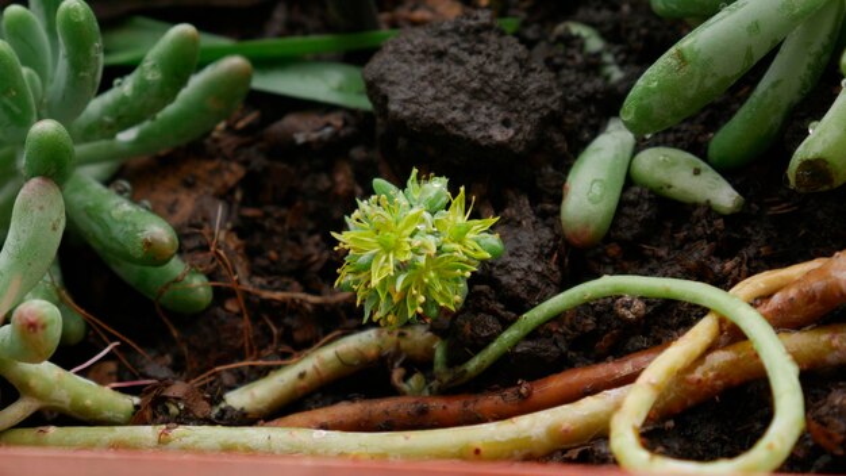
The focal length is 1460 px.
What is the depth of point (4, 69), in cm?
22.9
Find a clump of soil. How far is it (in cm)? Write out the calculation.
Pixel: (461, 93)
Edges: (365, 79), (560, 108)
Apparent size = √((560 - 365)² + (108 - 79)²) = 197 px
True size ≈ 3.4 cm
Depth = focal length × true size / apparent size = 1460 × 3.4 / 197 = 25.2 cm
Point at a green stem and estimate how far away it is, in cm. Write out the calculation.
Pixel: (577, 300)
Edges: (437, 376), (707, 284)
Apparent size = √((707 - 437)² + (376 - 284)²) = 285 px
True size ≈ 4.3 cm
Depth = focal length × true size / apparent size = 1460 × 4.3 / 285 = 22.0 cm
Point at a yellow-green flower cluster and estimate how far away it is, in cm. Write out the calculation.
Pixel: (412, 250)
Edges: (352, 290), (472, 207)
Apparent size = √((472 - 352)² + (290 - 207)²) = 146 px
True size ≈ 2.2 cm
Depth = focal length × true size / apparent size = 1460 × 2.2 / 146 = 22.0 cm
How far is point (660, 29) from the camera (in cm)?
27.5
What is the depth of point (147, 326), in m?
0.269
